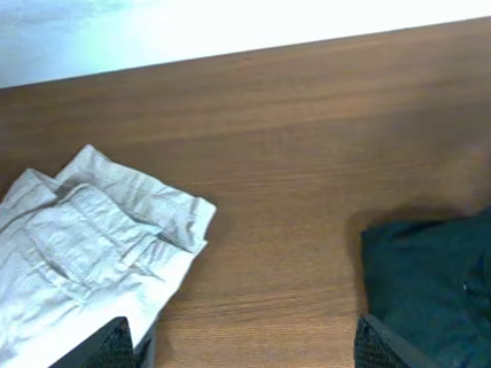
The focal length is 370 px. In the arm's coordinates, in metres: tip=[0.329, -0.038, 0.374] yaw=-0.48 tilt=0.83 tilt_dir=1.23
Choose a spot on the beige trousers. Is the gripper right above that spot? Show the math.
Beige trousers: at (62, 266)
Where the gripper would land: (291, 343)
Offset right in the image: about -0.258 m
Offset up in the image: about 0.079 m
Image right, in the arm's axes = (cos(yaw), sin(yaw)) = (cos(-0.48), sin(-0.48)) = (0.887, -0.462)
Image up, in the arm's axes = (-sin(yaw), cos(yaw)) = (0.462, 0.887)
Move = offset right * image right + offset up * image up = -0.258 * (0.887, -0.462) + 0.079 * (0.462, 0.887) = (-0.192, 0.189) m
Goal = tip + move = (0.329, -0.038) + (-0.192, 0.189) = (0.137, 0.151) m
Length of the move = sqrt((-0.192)^2 + 0.189^2) = 0.269 m
Lined up (within 0.02 m)? 0.269 >= 0.02, so no
